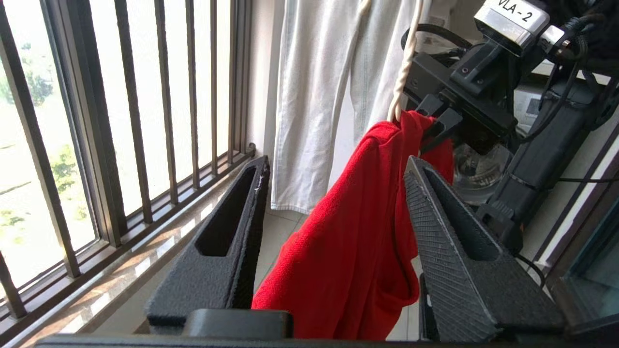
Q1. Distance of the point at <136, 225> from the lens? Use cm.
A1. Maybe 101.4 cm.

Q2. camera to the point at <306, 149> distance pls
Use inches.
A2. It's about 37.6 in away.

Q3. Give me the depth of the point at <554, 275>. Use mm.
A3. It's about 1388 mm away.

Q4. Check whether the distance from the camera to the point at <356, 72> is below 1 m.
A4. Yes.

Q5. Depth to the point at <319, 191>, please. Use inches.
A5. It's 39.1 in away.

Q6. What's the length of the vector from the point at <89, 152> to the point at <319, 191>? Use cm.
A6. I get 63.3 cm.

